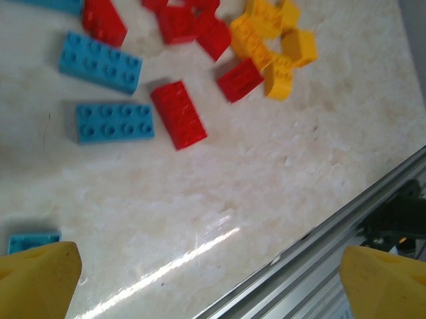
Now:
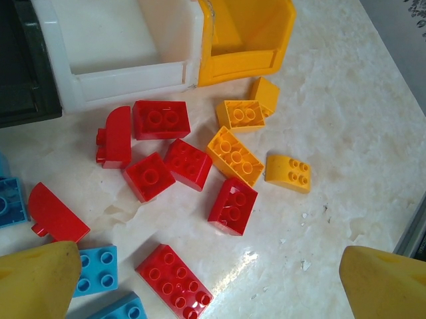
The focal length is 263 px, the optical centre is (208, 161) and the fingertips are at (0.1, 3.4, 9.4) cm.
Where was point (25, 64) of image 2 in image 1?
out of view
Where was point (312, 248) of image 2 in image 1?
[296, 152]
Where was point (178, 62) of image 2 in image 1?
out of view
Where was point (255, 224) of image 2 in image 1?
[253, 109]
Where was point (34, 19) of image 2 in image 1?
out of view
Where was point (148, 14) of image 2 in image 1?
out of view
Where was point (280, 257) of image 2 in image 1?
[268, 145]
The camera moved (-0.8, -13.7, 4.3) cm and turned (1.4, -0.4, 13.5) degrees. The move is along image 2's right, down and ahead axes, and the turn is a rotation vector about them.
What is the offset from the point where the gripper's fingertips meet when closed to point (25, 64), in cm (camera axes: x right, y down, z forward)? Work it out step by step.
Same point in image 1: out of view, so can't triangulate
Estimated depth ≈ 19.4 cm
Right of the camera ≈ -13.7 cm
Down from the camera ≈ -7.3 cm
From the fingertips = (right, down, depth) − fingertips = (-13.7, -7.3, 19.4) − (0.1, 3.4, 9.4) = (-13.8, -10.7, 10.0) cm
If I closed now, would that point be between the fingertips? no
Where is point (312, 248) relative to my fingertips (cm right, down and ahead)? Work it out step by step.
Same point in image 1: (296, 152)
Lens distortion: small
Without the rotation = (296, 152) rotated by (-1.4, 0.4, -13.5) degrees = (294, 138)
Shift in y = 138 − 248 = -110 px
Pixels from centre = 138 − 161 = -23 px
Depth = (focal length × move down − pixels from centre × move ahead) ÷ shift = (263 × (-13.7) − (-23) × 4.3) ÷ (-110) = (-3603.1 − (-98.9)) ÷ (-110) = -3504.2 ÷ (-110) = 31.9 cm
Right of the camera = (x − centre x) × depth ÷ focal length = (312 − 208) × 31.9 ÷ 263 = 12.6 cm
Down from the camera = (y − centre y) × depth ÷ focal length = (248 − 161) × 31.9 ÷ 263 = 10.6 cm
From the fingertips = (right, down, depth) − fingertips = (12.6, 10.6, 31.9) − (0.1, 3.4, 9.4) = (12.5, 7.2, 22.5) cm
If I closed now, would that point be between the fingertips? no
